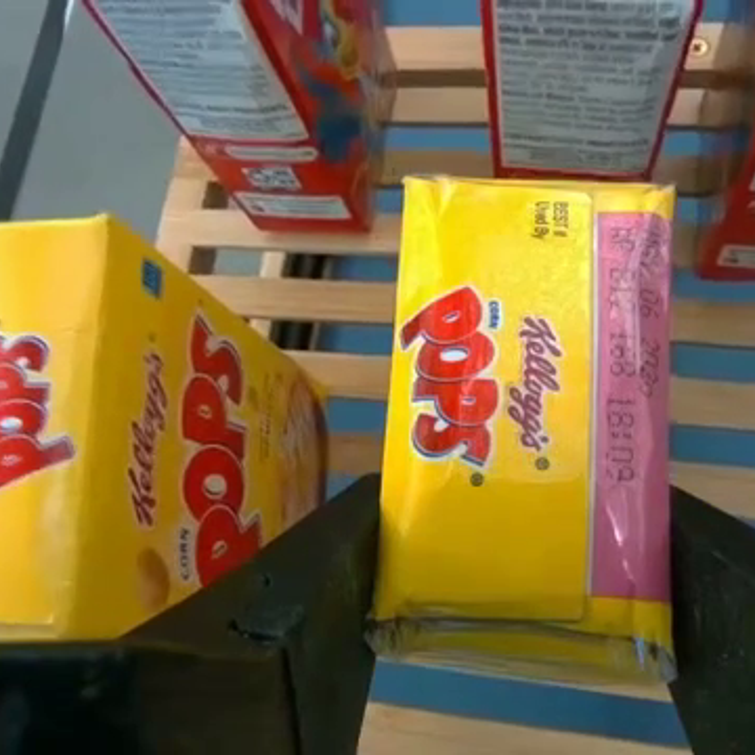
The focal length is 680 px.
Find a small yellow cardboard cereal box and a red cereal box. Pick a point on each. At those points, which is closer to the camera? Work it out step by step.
Small yellow cardboard cereal box: pixel (95, 458), depth: about 10.9 cm
Red cereal box: pixel (584, 55), depth: about 13.1 cm
Comparison: 10.9 < 13.1
Closer to the camera: small yellow cardboard cereal box
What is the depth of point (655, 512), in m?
0.088
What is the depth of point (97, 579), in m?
0.107
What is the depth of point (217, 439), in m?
0.150
